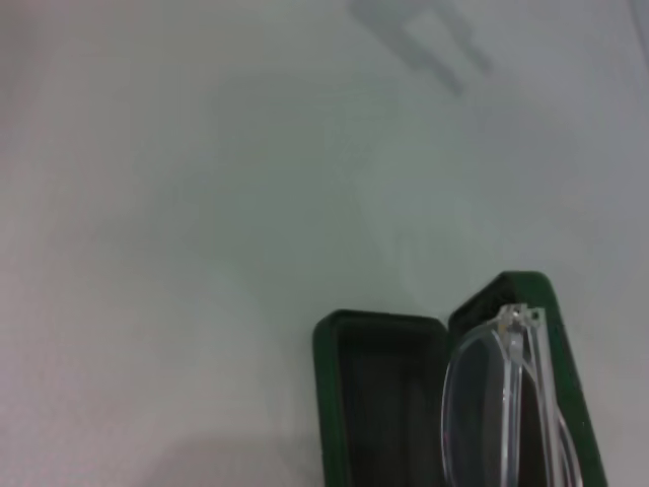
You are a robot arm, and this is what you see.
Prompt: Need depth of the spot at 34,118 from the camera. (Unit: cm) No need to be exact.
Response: Approximately 24 cm.

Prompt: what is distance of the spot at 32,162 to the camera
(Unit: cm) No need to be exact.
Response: Approximately 23 cm.

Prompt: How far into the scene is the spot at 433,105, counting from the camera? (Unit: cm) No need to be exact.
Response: Approximately 39 cm.

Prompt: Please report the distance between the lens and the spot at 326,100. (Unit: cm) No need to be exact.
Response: Approximately 34 cm.

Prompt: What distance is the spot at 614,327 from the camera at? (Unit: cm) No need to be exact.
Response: Approximately 38 cm.

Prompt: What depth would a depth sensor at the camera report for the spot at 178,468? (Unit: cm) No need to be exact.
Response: Approximately 21 cm.

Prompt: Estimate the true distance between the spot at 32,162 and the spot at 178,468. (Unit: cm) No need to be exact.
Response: Approximately 13 cm.

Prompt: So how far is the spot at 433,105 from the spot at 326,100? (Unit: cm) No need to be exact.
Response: Approximately 8 cm.

